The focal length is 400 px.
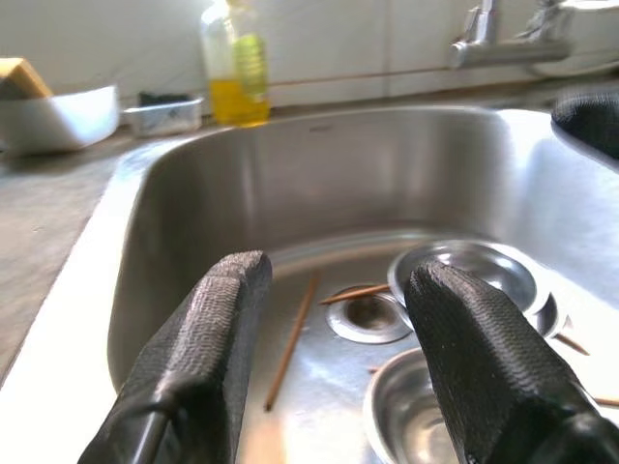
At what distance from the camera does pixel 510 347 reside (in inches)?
2.50

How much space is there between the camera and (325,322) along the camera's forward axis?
18.19 inches

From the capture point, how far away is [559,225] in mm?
452

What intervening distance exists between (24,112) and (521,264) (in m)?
0.560

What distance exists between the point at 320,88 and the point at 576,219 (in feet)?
1.178

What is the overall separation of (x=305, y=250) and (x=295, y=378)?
200 mm

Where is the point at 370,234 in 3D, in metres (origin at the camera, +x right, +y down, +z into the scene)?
(0.085, 0.009, 0.578)

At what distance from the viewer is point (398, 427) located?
12.02 inches

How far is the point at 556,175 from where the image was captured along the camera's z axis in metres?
0.442

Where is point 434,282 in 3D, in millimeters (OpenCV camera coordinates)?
(28, 13, 92)

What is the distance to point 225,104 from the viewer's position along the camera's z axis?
1.534ft

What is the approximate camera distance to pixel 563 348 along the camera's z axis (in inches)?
15.82

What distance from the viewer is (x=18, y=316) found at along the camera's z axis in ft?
0.533

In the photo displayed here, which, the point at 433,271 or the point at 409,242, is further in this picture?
the point at 409,242

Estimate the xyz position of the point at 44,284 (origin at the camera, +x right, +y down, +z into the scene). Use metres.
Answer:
(-0.127, 0.027, 0.184)

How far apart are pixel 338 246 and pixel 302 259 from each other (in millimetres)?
59

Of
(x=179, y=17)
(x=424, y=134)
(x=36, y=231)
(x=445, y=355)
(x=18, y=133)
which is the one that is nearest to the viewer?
(x=445, y=355)

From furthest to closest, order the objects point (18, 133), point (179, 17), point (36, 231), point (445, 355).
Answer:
point (179, 17), point (18, 133), point (36, 231), point (445, 355)

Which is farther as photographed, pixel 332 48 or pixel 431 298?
pixel 332 48

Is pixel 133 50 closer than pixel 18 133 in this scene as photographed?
No

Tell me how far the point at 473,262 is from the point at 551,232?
0.312 ft

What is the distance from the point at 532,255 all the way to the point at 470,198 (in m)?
0.106

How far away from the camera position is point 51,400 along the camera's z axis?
4.73 inches
